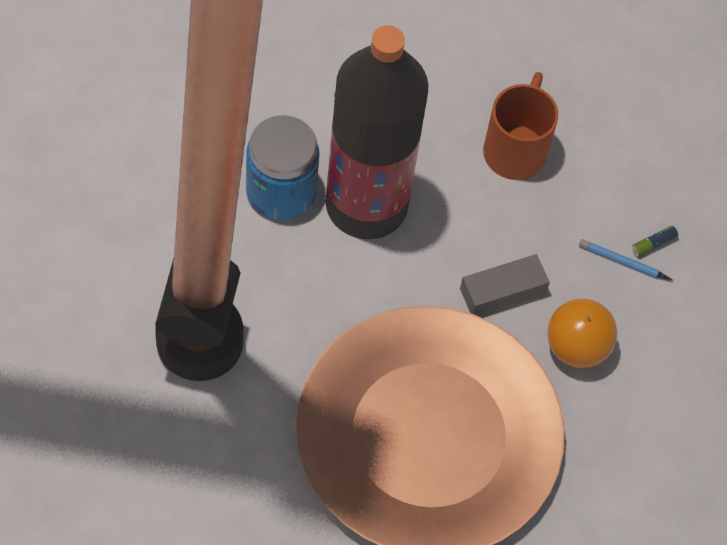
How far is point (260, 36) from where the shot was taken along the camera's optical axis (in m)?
2.08

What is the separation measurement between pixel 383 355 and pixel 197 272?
0.28 metres

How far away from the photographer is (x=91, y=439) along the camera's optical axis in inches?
73.03

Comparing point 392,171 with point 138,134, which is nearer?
point 392,171

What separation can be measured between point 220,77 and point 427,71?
692 mm

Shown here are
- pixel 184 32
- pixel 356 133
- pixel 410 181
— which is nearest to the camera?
pixel 356 133

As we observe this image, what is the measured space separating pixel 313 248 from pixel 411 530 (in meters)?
0.33

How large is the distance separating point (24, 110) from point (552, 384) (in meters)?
0.63

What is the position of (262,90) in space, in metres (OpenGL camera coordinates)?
(-0.110, 0.198, -2.046)

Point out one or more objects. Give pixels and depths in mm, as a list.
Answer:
- plate (430, 429): 1877 mm
- jar (282, 167): 1890 mm

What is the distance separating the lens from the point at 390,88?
174.2 cm

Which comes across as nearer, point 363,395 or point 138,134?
point 363,395

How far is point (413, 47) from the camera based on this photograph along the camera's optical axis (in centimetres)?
208.2

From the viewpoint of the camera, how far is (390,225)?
1.96m

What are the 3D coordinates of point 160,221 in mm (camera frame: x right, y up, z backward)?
(-212, 54, -1967)

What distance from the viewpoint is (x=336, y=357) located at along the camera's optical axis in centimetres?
189.1

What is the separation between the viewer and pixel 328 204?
77.42 inches

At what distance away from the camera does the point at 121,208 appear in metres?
1.97
